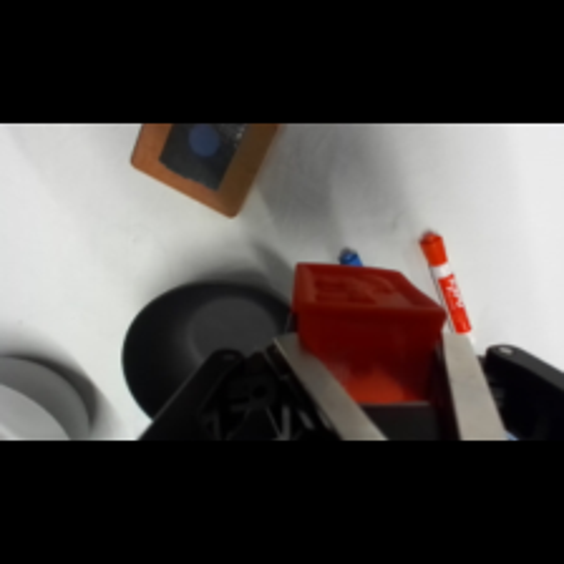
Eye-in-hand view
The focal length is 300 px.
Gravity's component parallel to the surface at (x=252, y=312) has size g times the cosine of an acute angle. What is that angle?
88°
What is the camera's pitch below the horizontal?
71°
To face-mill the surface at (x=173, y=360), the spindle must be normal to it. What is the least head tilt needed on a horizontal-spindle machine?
35°
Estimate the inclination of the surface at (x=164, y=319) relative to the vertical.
26°
